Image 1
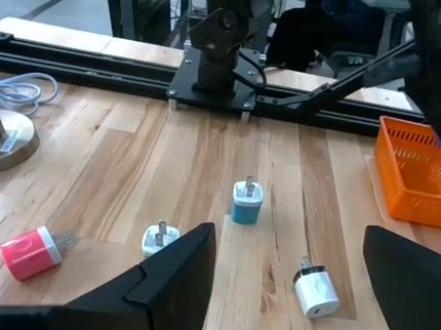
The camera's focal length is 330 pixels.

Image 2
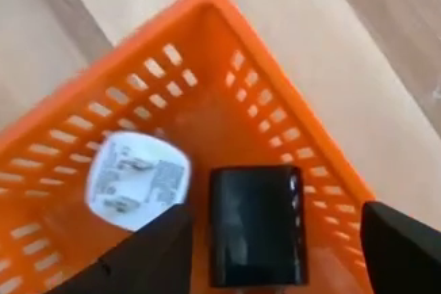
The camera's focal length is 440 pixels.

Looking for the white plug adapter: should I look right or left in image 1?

Right.

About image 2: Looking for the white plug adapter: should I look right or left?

Left.

